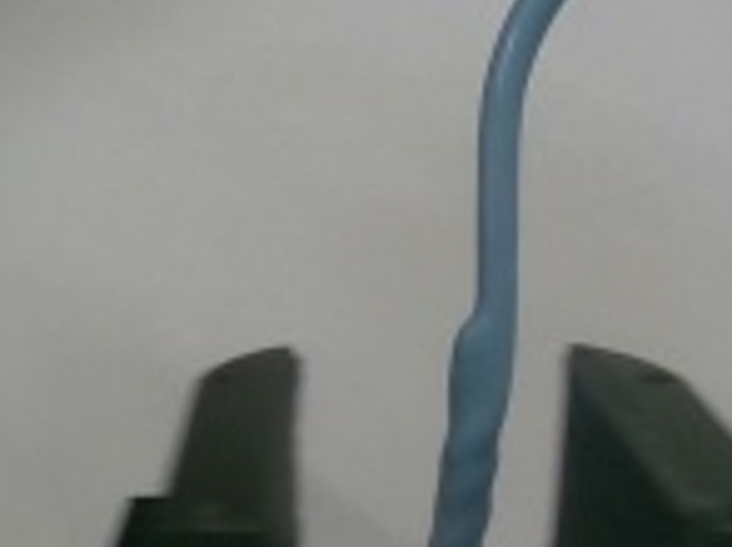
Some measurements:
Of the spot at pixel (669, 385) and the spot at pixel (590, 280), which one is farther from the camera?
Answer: The spot at pixel (590, 280)
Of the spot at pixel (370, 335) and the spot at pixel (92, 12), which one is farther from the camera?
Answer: The spot at pixel (92, 12)
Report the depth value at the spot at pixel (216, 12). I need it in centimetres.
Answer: 29.3 centimeters
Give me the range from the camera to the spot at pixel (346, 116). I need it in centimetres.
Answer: 27.0 centimeters
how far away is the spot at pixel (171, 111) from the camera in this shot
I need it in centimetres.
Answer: 27.2 centimeters
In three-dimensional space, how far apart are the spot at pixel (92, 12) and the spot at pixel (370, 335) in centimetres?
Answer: 12.8 centimeters
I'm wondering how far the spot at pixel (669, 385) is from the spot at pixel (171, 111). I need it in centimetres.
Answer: 19.8 centimeters
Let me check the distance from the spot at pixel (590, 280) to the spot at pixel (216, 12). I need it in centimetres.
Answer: 12.6 centimeters
